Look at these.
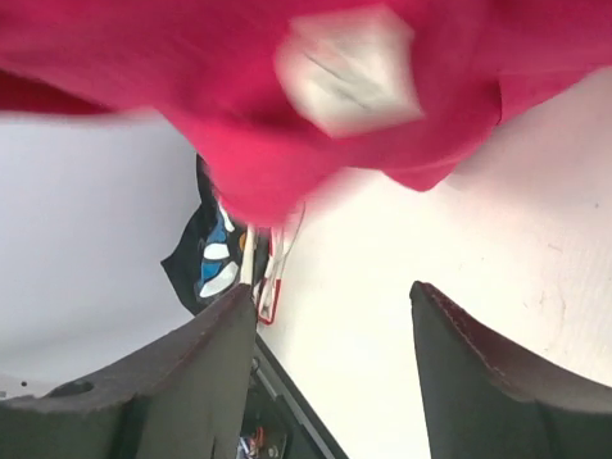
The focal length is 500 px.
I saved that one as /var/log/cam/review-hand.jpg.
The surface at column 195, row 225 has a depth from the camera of 785 millimeters.
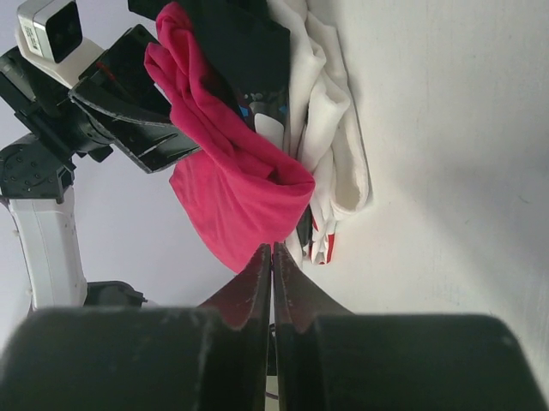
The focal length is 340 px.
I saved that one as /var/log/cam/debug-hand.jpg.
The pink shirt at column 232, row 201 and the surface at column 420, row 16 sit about 167 millimeters from each other.
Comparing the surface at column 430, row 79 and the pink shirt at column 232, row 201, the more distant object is the pink shirt at column 232, row 201.
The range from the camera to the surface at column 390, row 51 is 151 millimeters.
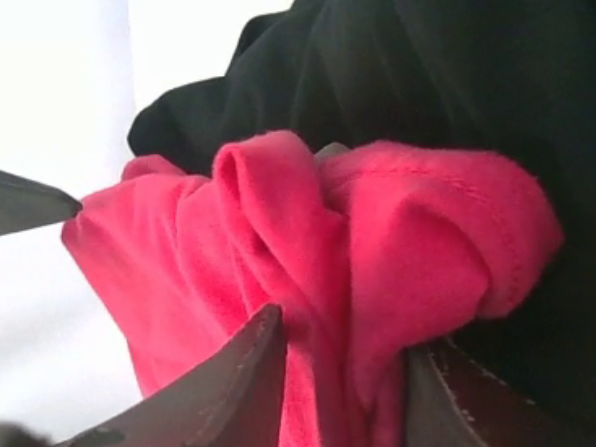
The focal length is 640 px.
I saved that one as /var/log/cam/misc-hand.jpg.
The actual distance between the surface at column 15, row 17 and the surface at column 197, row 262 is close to 597 millimeters.
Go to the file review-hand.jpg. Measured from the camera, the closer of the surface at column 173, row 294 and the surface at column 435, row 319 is the surface at column 435, row 319.
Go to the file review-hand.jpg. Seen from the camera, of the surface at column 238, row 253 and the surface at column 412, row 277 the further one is the surface at column 238, row 253.
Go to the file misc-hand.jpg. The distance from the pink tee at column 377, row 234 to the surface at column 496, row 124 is 29 millimeters.
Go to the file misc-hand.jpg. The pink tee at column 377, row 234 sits 114 millimeters from the camera.
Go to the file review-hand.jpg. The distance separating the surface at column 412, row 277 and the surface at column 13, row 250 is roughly 654 millimeters.
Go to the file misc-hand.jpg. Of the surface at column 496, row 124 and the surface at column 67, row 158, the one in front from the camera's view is the surface at column 496, row 124.
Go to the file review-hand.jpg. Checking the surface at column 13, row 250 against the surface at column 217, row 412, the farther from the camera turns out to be the surface at column 13, row 250.
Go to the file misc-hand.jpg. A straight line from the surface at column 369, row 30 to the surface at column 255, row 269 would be 59 millimeters long.
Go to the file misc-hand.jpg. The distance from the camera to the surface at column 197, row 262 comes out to 195 millimeters.
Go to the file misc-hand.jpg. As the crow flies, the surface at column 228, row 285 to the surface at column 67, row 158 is 637 millimeters.
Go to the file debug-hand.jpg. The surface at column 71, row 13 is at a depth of 277 millimeters.
